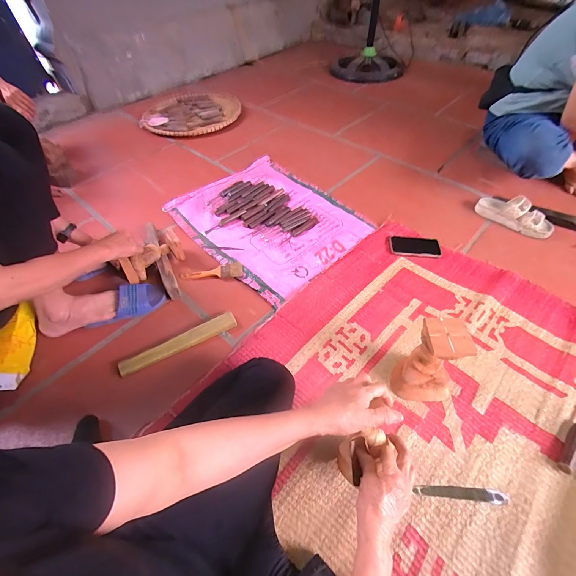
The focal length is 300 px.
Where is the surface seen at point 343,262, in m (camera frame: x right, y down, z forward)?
(0.163, -0.077, 0.880)

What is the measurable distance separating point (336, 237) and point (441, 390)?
1.696 ft

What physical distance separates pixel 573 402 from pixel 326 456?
531 millimetres

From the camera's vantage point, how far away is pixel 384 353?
0.72 m

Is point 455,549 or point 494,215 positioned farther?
point 494,215

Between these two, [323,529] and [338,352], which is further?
[338,352]

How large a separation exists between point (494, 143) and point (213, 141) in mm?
1137

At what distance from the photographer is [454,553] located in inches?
19.49

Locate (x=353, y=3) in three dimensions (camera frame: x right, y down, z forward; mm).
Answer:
(443, -1913, 2008)

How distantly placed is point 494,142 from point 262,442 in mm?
1264

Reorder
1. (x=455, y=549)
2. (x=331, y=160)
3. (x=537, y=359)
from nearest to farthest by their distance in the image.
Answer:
(x=455, y=549), (x=537, y=359), (x=331, y=160)

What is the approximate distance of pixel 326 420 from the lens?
421 millimetres

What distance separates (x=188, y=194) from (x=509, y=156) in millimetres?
1072

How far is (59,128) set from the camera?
4.492 ft

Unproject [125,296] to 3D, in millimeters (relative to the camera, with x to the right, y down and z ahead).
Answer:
(-411, 22, 754)

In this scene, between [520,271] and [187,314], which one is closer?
[187,314]

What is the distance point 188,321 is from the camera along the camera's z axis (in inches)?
29.30

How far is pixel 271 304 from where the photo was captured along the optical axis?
0.80 meters

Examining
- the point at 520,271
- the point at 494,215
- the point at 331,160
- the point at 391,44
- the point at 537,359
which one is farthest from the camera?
the point at 391,44

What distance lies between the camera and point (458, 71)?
1.65 m

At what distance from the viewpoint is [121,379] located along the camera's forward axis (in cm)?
67.8

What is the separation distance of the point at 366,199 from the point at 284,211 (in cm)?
32.0

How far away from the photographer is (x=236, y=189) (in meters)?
1.11
